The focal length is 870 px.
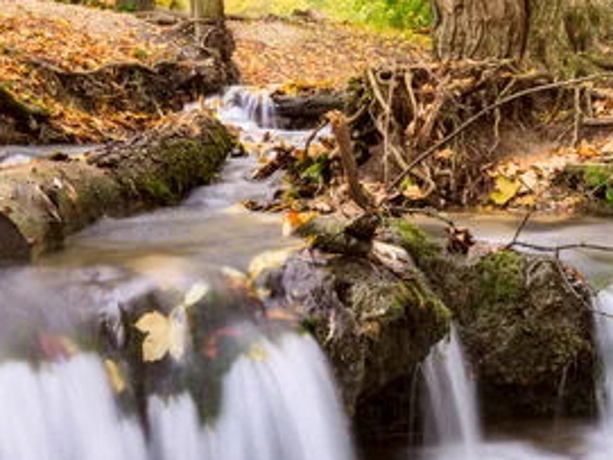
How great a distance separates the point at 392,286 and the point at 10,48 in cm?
917

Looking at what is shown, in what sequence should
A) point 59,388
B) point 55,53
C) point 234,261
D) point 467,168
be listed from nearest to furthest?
point 59,388
point 234,261
point 467,168
point 55,53

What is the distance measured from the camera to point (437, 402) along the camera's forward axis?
4.07 m

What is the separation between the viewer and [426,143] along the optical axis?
22.1ft

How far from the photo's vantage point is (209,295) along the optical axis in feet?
11.5

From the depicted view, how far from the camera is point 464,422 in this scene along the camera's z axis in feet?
13.4

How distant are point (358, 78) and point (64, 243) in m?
3.74

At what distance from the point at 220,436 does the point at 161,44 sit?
11.2 m

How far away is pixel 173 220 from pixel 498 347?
223 centimetres

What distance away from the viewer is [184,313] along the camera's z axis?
341cm

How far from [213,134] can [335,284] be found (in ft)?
14.6

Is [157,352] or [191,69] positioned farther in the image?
[191,69]

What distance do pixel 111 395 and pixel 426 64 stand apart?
4779 mm

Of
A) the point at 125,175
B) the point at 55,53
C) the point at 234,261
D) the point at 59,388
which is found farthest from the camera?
the point at 55,53

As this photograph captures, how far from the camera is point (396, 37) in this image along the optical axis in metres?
19.9

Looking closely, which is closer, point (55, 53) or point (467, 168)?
point (467, 168)

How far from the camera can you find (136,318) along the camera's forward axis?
339 cm

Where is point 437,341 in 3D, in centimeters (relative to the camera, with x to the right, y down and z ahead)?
(58, 49, 385)

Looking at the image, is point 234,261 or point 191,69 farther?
point 191,69

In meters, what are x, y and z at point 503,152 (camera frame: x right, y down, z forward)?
(1.67, -0.66, 7.30)

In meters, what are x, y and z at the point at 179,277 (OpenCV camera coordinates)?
(-0.49, 0.19, 3.58)

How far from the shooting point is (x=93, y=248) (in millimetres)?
4288

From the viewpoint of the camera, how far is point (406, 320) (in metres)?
3.54
